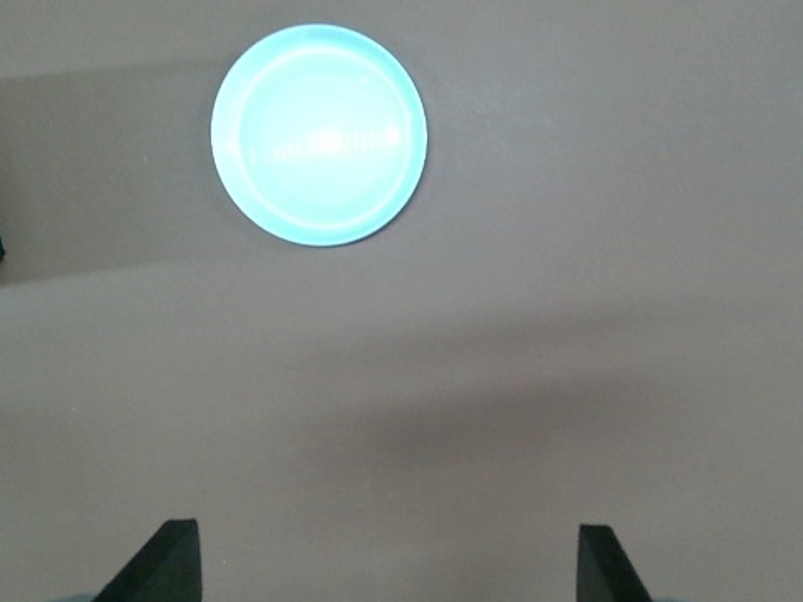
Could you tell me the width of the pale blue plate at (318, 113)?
18.7 cm

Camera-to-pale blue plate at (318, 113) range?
56.3 cm

